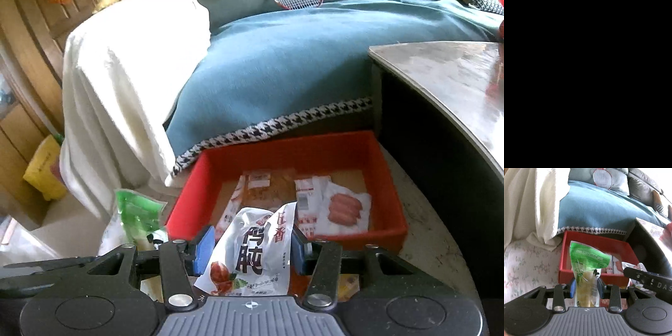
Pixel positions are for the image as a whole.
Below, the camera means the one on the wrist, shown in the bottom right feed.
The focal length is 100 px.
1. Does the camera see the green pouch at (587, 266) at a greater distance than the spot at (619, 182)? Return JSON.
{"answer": false}
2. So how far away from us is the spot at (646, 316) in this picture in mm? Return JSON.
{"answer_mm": 43}
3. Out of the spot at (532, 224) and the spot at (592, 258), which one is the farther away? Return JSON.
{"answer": "spot at (532, 224)"}
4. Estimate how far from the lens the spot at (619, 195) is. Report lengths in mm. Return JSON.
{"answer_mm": 660}
